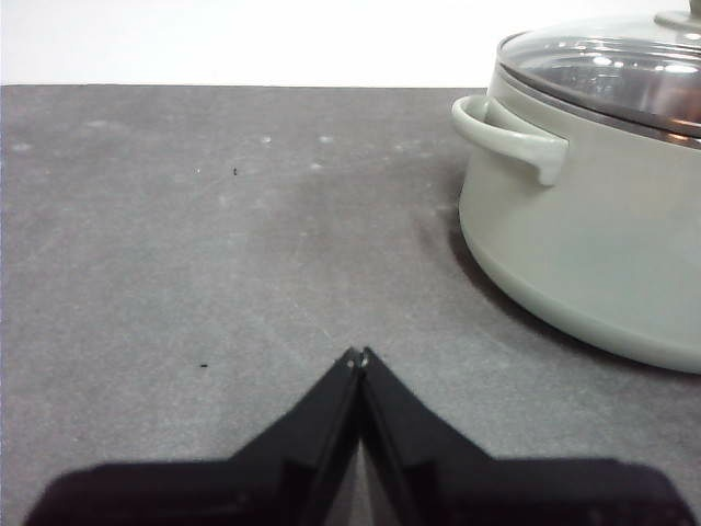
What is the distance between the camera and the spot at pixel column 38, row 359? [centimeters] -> Approximately 26 cm
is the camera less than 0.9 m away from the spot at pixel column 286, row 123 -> Yes
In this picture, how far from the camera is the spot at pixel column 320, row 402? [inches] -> Approximately 4 in
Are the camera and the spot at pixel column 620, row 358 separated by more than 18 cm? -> Yes
